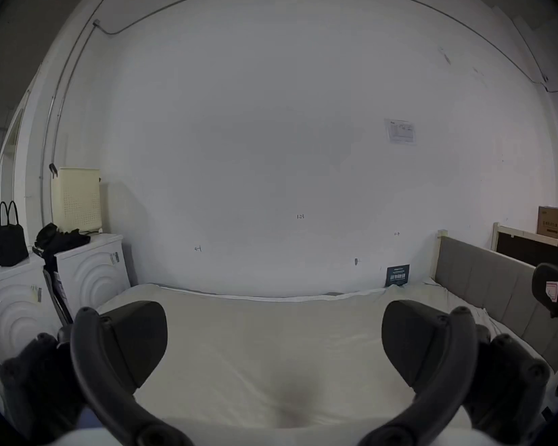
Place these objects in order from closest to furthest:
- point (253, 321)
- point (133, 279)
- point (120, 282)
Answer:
point (253, 321) < point (120, 282) < point (133, 279)

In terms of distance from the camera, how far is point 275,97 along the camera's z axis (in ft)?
3.244

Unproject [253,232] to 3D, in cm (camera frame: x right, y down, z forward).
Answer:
(-15.2, 6.1, 115.8)

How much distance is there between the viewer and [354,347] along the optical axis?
2.006 ft

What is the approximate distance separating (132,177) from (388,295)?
1.882 m

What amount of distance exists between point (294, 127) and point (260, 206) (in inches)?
19.96

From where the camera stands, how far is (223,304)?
92.4cm

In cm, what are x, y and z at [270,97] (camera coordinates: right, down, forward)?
(-5.0, -74.9, 99.1)

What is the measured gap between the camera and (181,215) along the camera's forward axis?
1.177 meters

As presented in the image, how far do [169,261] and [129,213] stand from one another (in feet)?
1.666

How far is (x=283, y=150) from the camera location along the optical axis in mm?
1054

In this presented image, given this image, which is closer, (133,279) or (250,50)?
(250,50)

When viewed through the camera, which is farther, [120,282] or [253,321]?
[120,282]

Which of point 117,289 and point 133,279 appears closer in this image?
point 117,289

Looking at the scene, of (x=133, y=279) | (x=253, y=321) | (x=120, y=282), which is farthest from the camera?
(x=133, y=279)

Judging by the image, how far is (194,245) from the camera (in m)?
1.208

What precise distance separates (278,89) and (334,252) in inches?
41.85

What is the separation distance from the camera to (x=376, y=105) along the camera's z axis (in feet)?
3.120

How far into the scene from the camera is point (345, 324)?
0.755m

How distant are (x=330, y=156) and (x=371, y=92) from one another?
53.0cm

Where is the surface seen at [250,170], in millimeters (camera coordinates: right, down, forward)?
(-166, -305, 1090)

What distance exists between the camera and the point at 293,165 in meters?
1.067

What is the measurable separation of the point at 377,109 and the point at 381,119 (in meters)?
0.066
